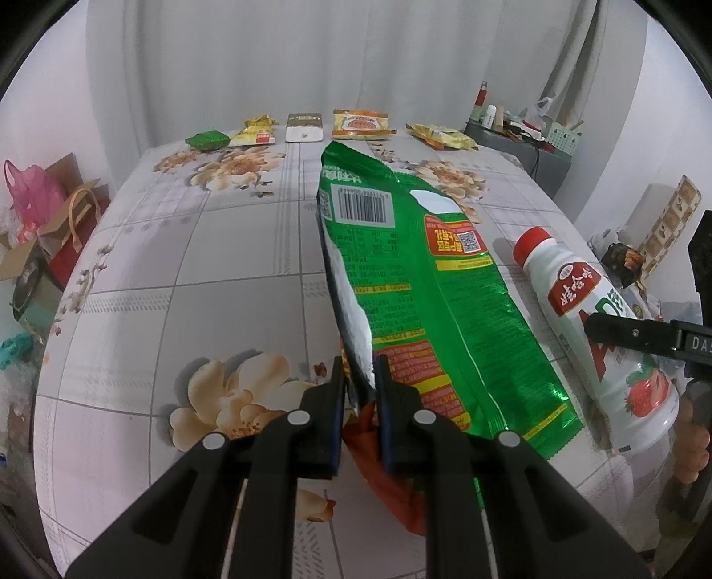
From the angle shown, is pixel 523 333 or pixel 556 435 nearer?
pixel 556 435

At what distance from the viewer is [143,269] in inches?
7.13

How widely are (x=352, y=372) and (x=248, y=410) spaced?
69 mm

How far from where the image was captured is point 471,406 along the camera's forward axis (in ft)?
0.41

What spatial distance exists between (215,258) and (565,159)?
4.581ft

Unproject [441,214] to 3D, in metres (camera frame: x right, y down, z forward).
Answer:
(0.061, -0.062, 0.183)

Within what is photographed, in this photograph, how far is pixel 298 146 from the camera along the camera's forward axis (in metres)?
0.34

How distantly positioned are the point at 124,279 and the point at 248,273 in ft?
0.40

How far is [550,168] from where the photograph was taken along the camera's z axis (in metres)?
0.88

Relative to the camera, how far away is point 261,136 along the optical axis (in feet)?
1.07

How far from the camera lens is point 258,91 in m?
0.70

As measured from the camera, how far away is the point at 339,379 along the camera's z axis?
9.9 centimetres

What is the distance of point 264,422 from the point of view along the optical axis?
0.13m

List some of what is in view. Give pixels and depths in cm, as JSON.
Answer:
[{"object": "floral-cloth counter", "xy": [221, 248], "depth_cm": 20.2}, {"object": "green bag", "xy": [426, 286], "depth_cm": 15.5}]

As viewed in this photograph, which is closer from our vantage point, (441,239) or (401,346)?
(401,346)

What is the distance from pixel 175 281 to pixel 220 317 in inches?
2.26

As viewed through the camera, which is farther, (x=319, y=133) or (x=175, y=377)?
(x=319, y=133)

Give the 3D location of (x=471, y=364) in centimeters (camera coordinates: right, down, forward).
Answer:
(6.5, 3.6, 14.2)
